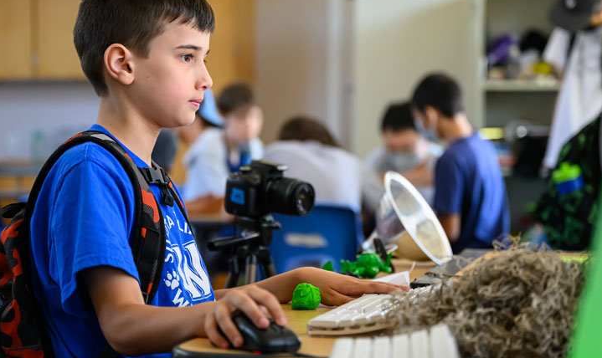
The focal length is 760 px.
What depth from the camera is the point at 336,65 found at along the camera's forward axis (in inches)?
244

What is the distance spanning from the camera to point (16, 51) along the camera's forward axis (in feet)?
20.0

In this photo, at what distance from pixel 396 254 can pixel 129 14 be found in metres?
0.85

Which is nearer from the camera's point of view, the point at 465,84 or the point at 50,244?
the point at 50,244

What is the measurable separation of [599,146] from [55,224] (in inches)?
65.7

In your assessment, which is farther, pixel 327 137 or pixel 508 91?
pixel 508 91

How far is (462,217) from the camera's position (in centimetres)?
292

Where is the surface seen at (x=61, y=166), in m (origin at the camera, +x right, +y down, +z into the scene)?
(-0.32, -0.02, 1.00)

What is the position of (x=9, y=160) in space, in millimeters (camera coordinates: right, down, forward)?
(-2422, -156, 6259)

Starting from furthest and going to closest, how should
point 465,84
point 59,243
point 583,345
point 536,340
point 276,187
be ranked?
point 465,84
point 276,187
point 59,243
point 536,340
point 583,345

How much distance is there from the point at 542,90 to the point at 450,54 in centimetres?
69

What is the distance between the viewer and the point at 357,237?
262 cm

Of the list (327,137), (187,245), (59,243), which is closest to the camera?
(59,243)

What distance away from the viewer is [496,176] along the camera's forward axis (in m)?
3.00

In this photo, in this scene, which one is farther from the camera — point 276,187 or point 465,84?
point 465,84

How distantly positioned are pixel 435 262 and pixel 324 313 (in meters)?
0.60

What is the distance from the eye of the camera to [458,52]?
5.45 metres

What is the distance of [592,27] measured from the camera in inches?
124

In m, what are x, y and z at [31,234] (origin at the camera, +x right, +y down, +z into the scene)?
(-0.36, 0.07, 1.01)

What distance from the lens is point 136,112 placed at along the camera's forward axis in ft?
3.75

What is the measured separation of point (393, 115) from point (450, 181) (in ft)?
4.26

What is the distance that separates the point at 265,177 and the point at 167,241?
0.56m

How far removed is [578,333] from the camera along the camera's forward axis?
497 mm
